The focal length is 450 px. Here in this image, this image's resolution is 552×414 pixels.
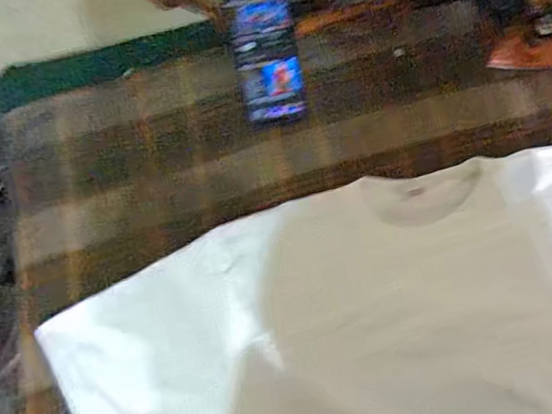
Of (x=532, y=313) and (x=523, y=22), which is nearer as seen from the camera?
(x=532, y=313)

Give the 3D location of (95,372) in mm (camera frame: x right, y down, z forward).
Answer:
(-186, 174, 512)

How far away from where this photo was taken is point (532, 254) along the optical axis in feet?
1.661

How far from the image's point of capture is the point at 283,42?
1.913 feet

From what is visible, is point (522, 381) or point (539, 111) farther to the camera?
point (539, 111)

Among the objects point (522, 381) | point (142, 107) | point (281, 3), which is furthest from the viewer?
point (142, 107)

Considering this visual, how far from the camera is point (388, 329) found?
53.1 centimetres

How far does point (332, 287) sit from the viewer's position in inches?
21.53

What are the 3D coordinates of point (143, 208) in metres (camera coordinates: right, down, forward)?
(-0.165, 0.001, 0.603)

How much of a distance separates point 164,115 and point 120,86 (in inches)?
2.74

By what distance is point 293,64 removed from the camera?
58.8 centimetres

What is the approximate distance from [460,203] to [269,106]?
274mm

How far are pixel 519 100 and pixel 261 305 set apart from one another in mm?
450

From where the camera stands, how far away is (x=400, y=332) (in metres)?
0.528

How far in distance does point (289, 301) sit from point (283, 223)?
0.094 m

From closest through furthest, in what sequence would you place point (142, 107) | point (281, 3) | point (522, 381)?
1. point (522, 381)
2. point (281, 3)
3. point (142, 107)

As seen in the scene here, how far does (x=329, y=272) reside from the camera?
1.807 ft

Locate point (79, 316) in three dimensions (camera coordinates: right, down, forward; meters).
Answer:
(-0.208, 0.117, 0.527)

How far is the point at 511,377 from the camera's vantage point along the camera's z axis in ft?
1.606

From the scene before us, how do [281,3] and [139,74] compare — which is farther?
[139,74]

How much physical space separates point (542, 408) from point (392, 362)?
0.565 ft

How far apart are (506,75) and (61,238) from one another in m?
0.615

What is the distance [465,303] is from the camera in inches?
20.35
